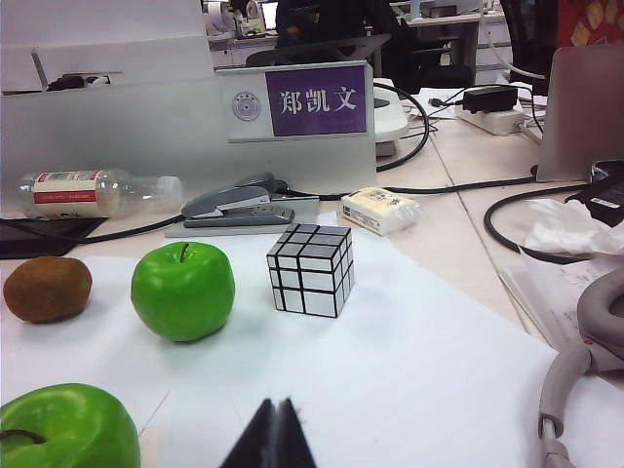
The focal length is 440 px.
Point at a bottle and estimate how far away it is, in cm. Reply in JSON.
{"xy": [76, 194], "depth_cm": 57.1}
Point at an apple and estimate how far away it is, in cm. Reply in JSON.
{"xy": [182, 282], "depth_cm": 33.8}
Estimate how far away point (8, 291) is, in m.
0.383
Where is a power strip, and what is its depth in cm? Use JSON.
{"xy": [501, 122], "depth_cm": 76.2}
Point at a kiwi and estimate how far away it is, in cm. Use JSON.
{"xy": [49, 288], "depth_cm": 38.3}
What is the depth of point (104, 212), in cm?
58.4
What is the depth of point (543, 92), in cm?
69.6
